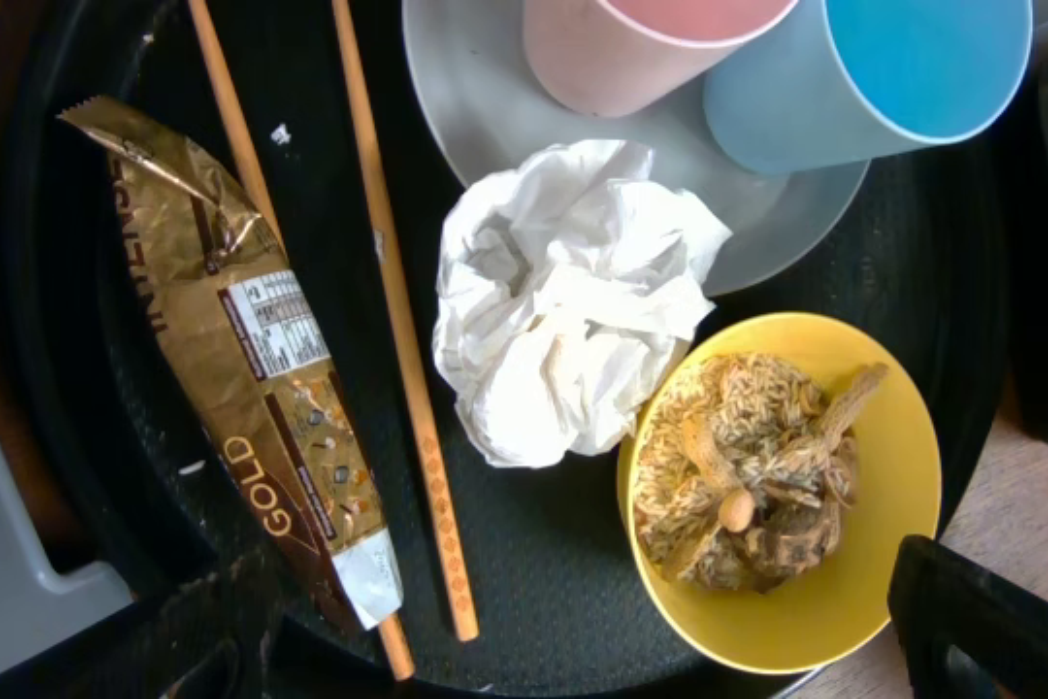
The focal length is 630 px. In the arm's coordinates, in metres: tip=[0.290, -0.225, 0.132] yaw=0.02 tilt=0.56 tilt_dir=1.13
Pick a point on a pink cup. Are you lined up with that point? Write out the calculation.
Pink cup: pixel (616, 51)
Going straight down, the gripper lands at: (493, 466)
Error right in the picture ≈ 0.025 m
Error up in the picture ≈ 0.117 m
Picture right, in the arm's axes = (cos(yaw), sin(yaw)) = (cos(0.02), sin(0.02)) = (1.000, 0.020)
Picture up, in the arm's axes = (-sin(yaw), cos(yaw)) = (-0.020, 1.000)
Move = error right * picture right + error up * picture up = 0.025 * (1.000, 0.020) + 0.117 * (-0.020, 1.000) = (0.023, 0.118) m
Goal = tip + move = (0.290, -0.225) + (0.023, 0.118) = (0.313, -0.107) m
Distance to move = sqrt(0.023^2 + 0.118^2) = 0.120 m
Lined up (within 0.02 m)? 0.120 >= 0.02, so no
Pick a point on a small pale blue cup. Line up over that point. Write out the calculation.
Small pale blue cup: pixel (827, 80)
Going straight down, the gripper lands at: (493, 466)
Error right in the picture ≈ 0.082 m
Error up in the picture ≈ 0.111 m
Picture right, in the arm's axes = (cos(yaw), sin(yaw)) = (cos(0.02), sin(0.02)) = (1.000, 0.020)
Picture up, in the arm's axes = (-sin(yaw), cos(yaw)) = (-0.020, 1.000)
Move = error right * picture right + error up * picture up = 0.082 * (1.000, 0.020) + 0.111 * (-0.020, 1.000) = (0.080, 0.113) m
Goal = tip + move = (0.290, -0.225) + (0.080, 0.113) = (0.370, -0.112) m
Distance to move = sqrt(0.080^2 + 0.113^2) = 0.138 m
Already lined up (within 0.02 m)? 0.138 >= 0.02, so no
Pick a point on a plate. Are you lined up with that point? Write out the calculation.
Plate: pixel (495, 117)
Going straight down, the gripper lands at: (493, 466)
Error right in the picture ≈ 0.001 m
Error up in the picture ≈ 0.121 m
Picture right, in the arm's axes = (cos(yaw), sin(yaw)) = (cos(0.02), sin(0.02)) = (1.000, 0.020)
Picture up, in the arm's axes = (-sin(yaw), cos(yaw)) = (-0.020, 1.000)
Move = error right * picture right + error up * picture up = 0.001 * (1.000, 0.020) + 0.121 * (-0.020, 1.000) = (-0.001, 0.121) m
Goal = tip + move = (0.290, -0.225) + (-0.001, 0.121) = (0.289, -0.104) m
Distance to move = sqrt((-0.001)^2 + 0.121^2) = 0.121 m
Lined up (within 0.02 m)? 0.121 >= 0.02, so no
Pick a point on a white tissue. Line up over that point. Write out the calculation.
White tissue: pixel (581, 245)
Going straight down, the gripper lands at: (493, 466)
Error right in the picture ≈ 0.021 m
Error up in the picture ≈ 0.068 m
Picture right, in the arm's axes = (cos(yaw), sin(yaw)) = (cos(0.02), sin(0.02)) = (1.000, 0.020)
Picture up, in the arm's axes = (-sin(yaw), cos(yaw)) = (-0.020, 1.000)
Move = error right * picture right + error up * picture up = 0.021 * (1.000, 0.020) + 0.068 * (-0.020, 1.000) = (0.020, 0.068) m
Goal = tip + move = (0.290, -0.225) + (0.020, 0.068) = (0.310, -0.157) m
Distance to move = sqrt(0.020^2 + 0.068^2) = 0.071 m
Already lined up (within 0.02 m)? 0.071 >= 0.02, so no
